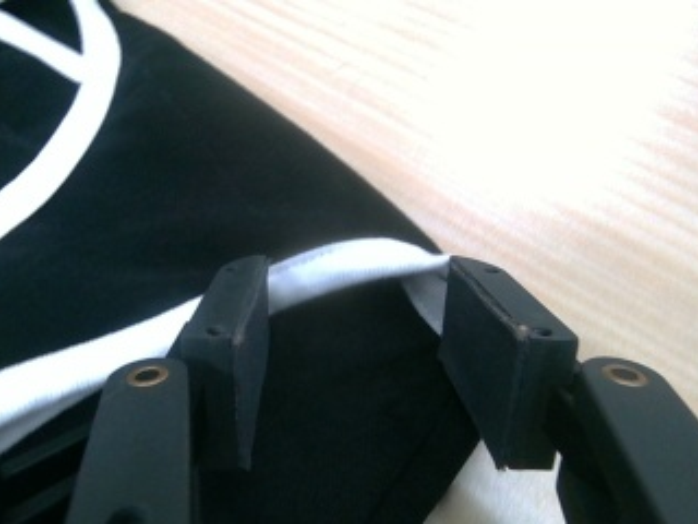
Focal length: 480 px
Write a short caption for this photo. Robot gripper over white-trimmed black fabric
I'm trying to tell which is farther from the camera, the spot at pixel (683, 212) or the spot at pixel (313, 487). The spot at pixel (683, 212)
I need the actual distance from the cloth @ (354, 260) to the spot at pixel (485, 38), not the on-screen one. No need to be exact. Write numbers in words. Twelve centimetres
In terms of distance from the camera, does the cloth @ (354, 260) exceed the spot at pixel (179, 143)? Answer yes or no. No
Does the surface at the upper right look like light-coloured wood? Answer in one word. Yes
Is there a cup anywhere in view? No, there isn't one.
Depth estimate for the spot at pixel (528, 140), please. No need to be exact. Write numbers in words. Fifteen centimetres
